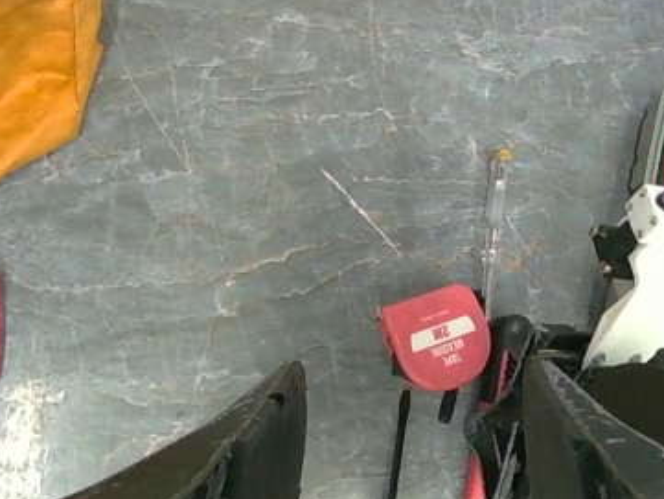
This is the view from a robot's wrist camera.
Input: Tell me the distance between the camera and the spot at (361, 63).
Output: 453 mm
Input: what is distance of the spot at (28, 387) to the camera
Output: 372 mm
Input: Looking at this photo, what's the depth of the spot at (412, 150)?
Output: 450 mm
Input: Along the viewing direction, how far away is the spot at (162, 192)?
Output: 408 mm
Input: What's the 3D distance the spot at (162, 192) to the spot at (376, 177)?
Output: 123 mm
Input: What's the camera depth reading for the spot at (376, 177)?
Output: 441 mm
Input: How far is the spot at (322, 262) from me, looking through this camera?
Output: 422 mm
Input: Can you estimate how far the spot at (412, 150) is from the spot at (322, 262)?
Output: 93 mm
